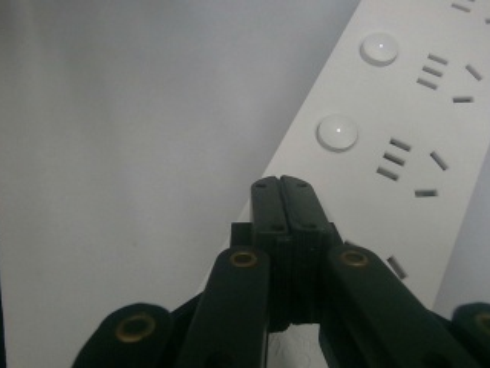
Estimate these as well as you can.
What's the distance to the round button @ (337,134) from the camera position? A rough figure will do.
12 centimetres
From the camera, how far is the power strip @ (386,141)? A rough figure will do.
12 centimetres
